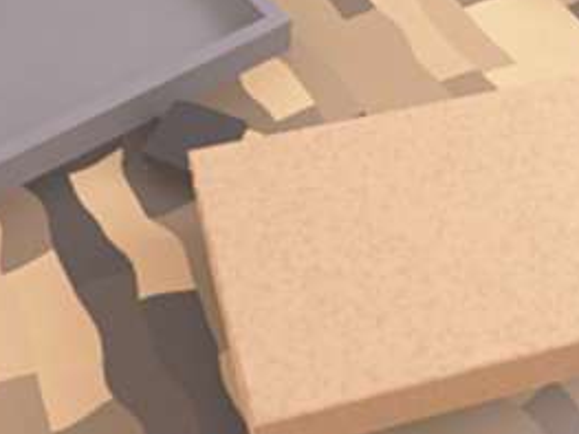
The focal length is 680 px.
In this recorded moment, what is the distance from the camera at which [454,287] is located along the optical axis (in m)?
0.163

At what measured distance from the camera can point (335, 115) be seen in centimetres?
24.1

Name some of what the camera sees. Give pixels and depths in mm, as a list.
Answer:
- box (481,250): 169 mm
- plug (188,135): 223 mm

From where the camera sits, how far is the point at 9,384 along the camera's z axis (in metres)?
0.188

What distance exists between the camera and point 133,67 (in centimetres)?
24.7

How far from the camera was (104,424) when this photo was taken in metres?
0.183

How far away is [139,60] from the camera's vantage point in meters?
0.248

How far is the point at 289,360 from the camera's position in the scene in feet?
0.502

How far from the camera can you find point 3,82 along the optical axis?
242mm
